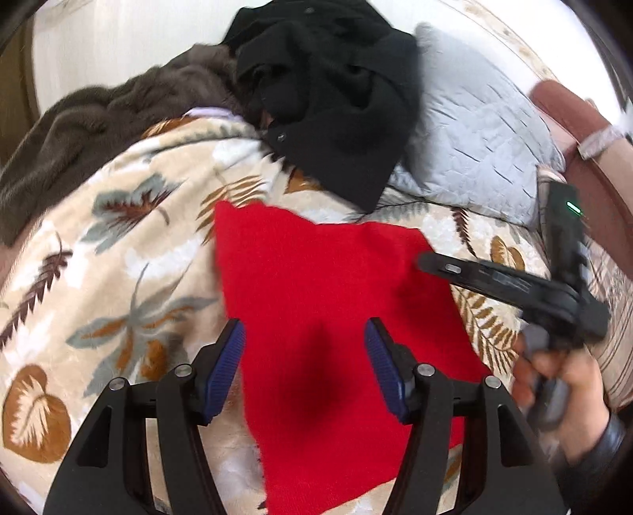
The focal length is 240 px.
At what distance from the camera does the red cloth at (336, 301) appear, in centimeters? 18.7 centimeters
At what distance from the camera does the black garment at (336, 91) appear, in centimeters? 29.8 centimeters
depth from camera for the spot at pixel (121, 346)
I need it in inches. 6.5 inches
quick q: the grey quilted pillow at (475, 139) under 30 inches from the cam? yep
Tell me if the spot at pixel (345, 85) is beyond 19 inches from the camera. nope
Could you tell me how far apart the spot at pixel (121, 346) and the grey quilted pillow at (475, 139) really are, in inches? 23.1 inches
